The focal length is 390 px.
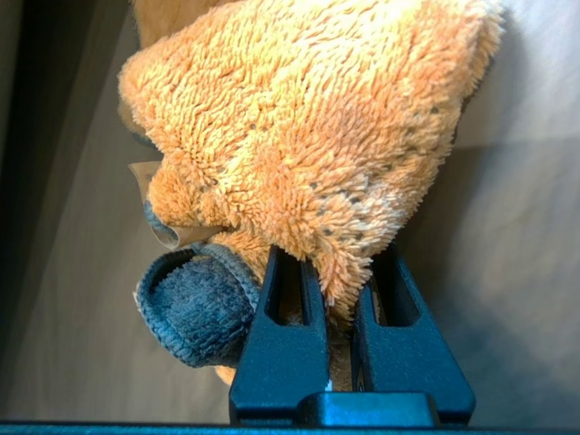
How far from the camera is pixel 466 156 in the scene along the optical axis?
0.13 meters

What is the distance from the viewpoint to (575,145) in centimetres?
11.4

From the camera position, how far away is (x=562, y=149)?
11.6 centimetres

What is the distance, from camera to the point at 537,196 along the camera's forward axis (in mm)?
121

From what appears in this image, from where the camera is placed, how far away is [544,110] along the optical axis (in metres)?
0.12

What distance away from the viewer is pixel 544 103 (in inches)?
4.60

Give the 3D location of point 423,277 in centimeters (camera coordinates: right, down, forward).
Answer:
(5.0, 2.2, 14.3)

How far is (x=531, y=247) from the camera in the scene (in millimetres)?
123

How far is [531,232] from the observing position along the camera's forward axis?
0.402 ft

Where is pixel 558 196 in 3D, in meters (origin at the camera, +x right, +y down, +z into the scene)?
(0.083, -0.007, 0.118)

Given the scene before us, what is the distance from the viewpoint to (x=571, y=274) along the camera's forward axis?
11.8cm

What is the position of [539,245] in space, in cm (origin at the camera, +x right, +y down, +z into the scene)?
(8.0, 0.9, 12.2)
